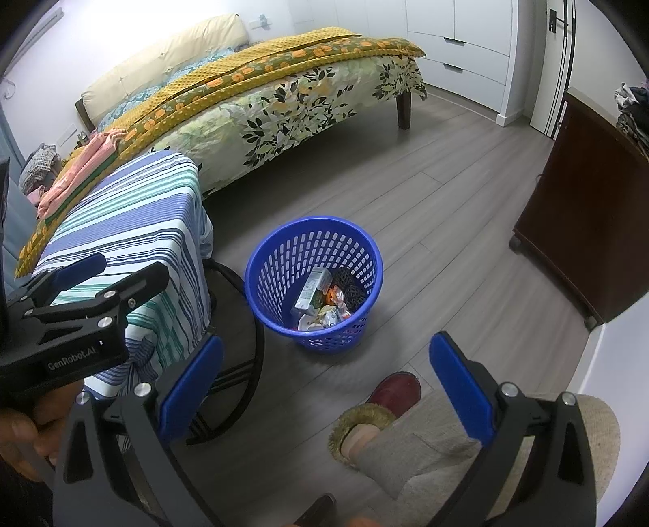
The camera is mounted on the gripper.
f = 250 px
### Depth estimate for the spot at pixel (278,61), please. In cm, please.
59.1 cm

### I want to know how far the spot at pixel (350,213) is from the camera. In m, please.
0.857 m

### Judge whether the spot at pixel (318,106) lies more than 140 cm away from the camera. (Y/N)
N

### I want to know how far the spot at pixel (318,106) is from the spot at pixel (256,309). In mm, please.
720 mm

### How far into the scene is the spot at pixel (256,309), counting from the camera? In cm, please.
42.3 cm

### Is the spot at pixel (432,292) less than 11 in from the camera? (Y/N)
N

